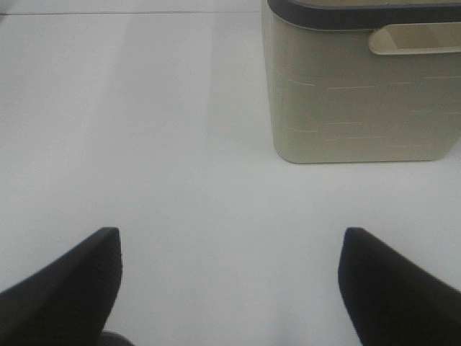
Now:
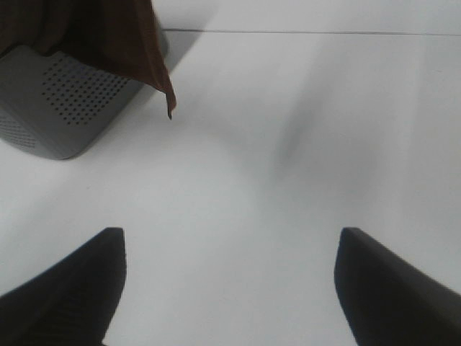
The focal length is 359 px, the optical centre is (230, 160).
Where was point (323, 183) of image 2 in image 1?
[148, 128]
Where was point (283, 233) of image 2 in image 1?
[116, 171]
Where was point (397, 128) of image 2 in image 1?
[203, 83]
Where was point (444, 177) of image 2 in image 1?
[238, 112]
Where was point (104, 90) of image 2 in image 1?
out of view
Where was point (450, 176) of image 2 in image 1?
[243, 110]
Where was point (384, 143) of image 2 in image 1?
[195, 94]
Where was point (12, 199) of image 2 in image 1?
out of view
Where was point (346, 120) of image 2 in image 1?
[164, 80]
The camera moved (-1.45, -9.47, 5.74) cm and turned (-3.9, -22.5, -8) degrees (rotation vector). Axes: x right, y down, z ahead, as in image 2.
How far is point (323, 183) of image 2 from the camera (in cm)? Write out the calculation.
Same point in image 1: (148, 128)
Lens distortion: small
Corrected for the turn = (148, 128) rotated by (3.9, 22.5, 8) degrees = (297, 102)
Disparity in y = 102 - 183 = -81 px
Pixels from centre = 102 - 160 = -58 px
Depth = (focal length * move down - pixels from centre * move ahead) / disparity = (359 * (-9.47) - (-58) * 5.74) / (-81) = (-3399.73 - (-332.92)) / (-81) = -3066.81 / (-81) = 37.9 cm
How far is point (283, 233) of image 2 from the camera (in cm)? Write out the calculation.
Same point in image 1: (116, 171)
Lens distortion: small
Corrected for the turn = (116, 171) rotated by (3.9, 22.5, 8) degrees = (262, 141)
Disparity in y = 141 - 233 = -92 px
Pixels from centre = 141 - 160 = -19 px
Depth = (focal length * move down - pixels from centre * move ahead) / disparity = (359 * (-9.47) - (-19) * 5.74) / (-92) = (-3399.73 - (-109.06)) / (-92) = -3290.67 / (-92) = 35.8 cm
